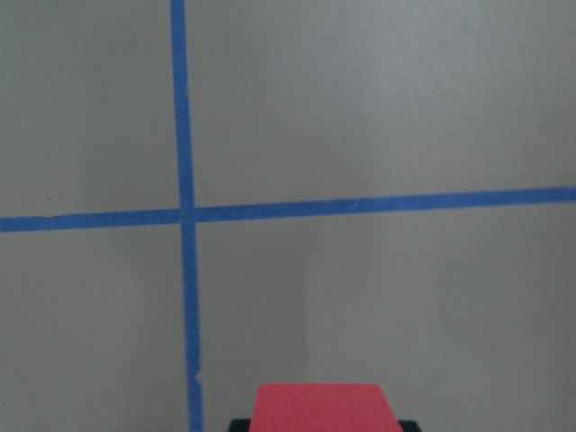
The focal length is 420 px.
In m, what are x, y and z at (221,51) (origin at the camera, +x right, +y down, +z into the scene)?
(-0.043, -0.104, 0.266)

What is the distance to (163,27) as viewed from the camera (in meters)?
0.269

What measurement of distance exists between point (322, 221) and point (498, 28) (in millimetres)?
164

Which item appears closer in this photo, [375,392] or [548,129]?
[375,392]

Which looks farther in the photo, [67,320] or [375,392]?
[67,320]

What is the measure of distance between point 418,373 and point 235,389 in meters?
0.109

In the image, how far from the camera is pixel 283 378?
249 mm

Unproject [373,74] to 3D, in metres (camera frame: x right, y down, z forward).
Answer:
(0.054, -0.088, 0.260)

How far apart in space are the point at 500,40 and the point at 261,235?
0.192 m

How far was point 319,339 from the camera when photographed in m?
0.250

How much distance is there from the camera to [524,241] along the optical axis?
249 mm

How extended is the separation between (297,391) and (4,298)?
8.28 inches

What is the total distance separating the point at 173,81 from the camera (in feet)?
0.873

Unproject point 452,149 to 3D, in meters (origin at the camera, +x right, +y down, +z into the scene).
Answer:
(0.100, -0.040, 0.254)

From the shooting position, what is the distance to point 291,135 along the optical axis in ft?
0.852

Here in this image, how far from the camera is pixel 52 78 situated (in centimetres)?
27.1

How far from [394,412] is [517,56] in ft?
0.753

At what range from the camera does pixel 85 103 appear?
26.8 centimetres

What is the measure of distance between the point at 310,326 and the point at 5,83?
0.253m

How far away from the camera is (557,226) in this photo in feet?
0.815

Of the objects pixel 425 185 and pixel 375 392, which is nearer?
pixel 375 392
